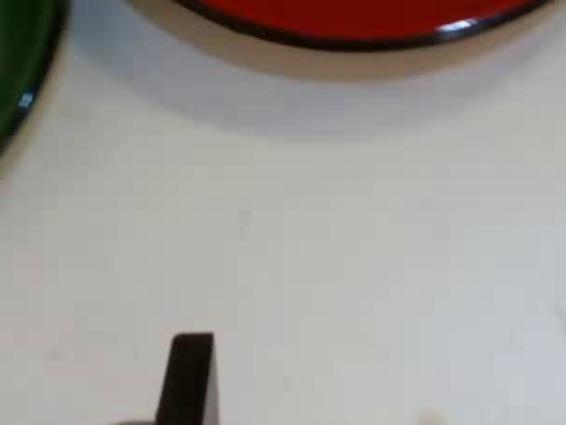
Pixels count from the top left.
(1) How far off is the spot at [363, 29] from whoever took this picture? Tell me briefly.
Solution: The distance between the lens and the spot at [363, 29] is 38.7cm.
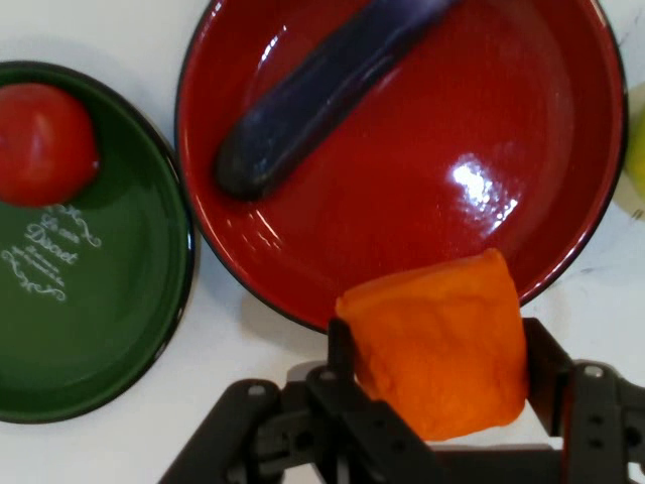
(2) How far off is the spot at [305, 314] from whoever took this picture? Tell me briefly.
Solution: The distance between the lens and the spot at [305, 314] is 34.6cm.
